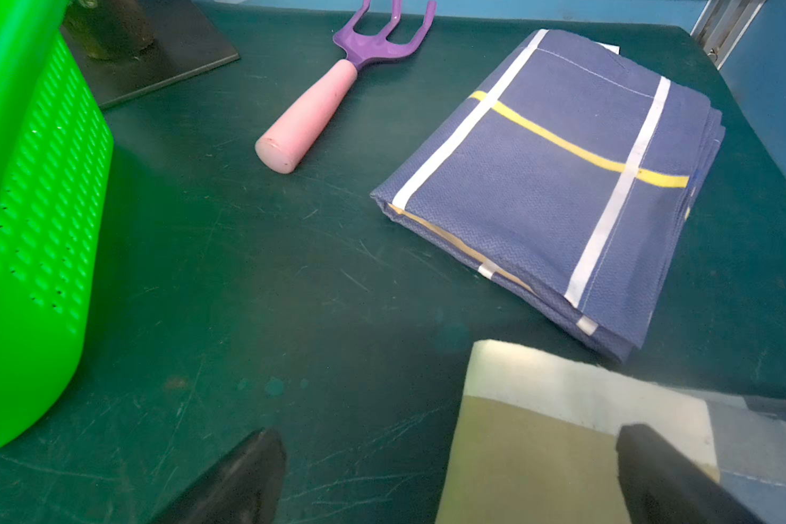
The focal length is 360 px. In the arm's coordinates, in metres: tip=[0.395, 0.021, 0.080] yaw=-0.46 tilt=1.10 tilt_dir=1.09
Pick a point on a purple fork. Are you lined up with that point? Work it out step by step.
Purple fork: at (285, 142)
Going straight down, the gripper lands at: (435, 490)
Gap right in the image ≈ -0.101 m
Gap up in the image ≈ 0.177 m
Image right, in the arm's axes = (cos(yaw), sin(yaw)) = (cos(-0.46), sin(-0.46)) = (0.896, -0.444)
Image up, in the arm's axes = (-sin(yaw), cos(yaw)) = (0.444, 0.896)
Move = gap right * image right + gap up * image up = -0.101 * (0.896, -0.444) + 0.177 * (0.444, 0.896) = (-0.012, 0.203) m
New position = tip + move = (0.395, 0.021) + (-0.012, 0.203) = (0.383, 0.224) m
Length of the move = sqrt((-0.012)^2 + 0.203^2) = 0.203 m
Lined up (within 0.02 m)? 0.203 >= 0.02, so no
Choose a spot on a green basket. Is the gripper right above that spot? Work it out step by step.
Green basket: at (27, 246)
Going straight down, the gripper lands at: (435, 490)
Gap right in the image ≈ -0.172 m
Gap up in the image ≈ 0.074 m
Image right, in the arm's axes = (cos(yaw), sin(yaw)) = (cos(-0.46), sin(-0.46)) = (0.896, -0.444)
Image up, in the arm's axes = (-sin(yaw), cos(yaw)) = (0.444, 0.896)
Move = gap right * image right + gap up * image up = -0.172 * (0.896, -0.444) + 0.074 * (0.444, 0.896) = (-0.121, 0.143) m
New position = tip + move = (0.395, 0.021) + (-0.121, 0.143) = (0.274, 0.164) m
Length of the move = sqrt((-0.121)^2 + 0.143^2) = 0.187 m
Lined up (within 0.02 m)? 0.187 >= 0.02, so no
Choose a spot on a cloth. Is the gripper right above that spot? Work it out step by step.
Cloth: at (551, 184)
Going straight down, the gripper lands at: (435, 490)
Gap right in the image ≈ 0.075 m
Gap up in the image ≈ 0.166 m
Image right, in the arm's axes = (cos(yaw), sin(yaw)) = (cos(-0.46), sin(-0.46)) = (0.896, -0.444)
Image up, in the arm's axes = (-sin(yaw), cos(yaw)) = (0.444, 0.896)
Move = gap right * image right + gap up * image up = 0.075 * (0.896, -0.444) + 0.166 * (0.444, 0.896) = (0.141, 0.115) m
New position = tip + move = (0.395, 0.021) + (0.141, 0.115) = (0.536, 0.136) m
Length of the move = sqrt(0.141^2 + 0.115^2) = 0.182 m
Lined up (within 0.02 m)? 0.182 >= 0.02, so no
